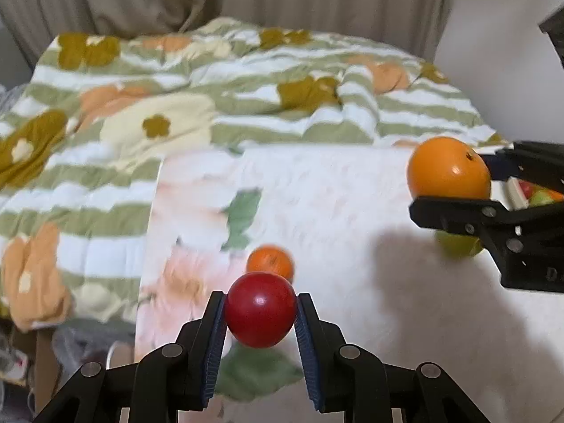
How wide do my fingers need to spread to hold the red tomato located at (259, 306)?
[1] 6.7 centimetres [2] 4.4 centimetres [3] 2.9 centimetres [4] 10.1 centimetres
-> 3
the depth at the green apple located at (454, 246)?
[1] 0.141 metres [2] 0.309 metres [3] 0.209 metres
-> 3
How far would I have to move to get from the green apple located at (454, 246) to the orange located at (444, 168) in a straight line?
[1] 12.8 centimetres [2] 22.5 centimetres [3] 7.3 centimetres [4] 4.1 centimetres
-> 1
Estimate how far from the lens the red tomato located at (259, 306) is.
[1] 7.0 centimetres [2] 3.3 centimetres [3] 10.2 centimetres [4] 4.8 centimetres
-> 3
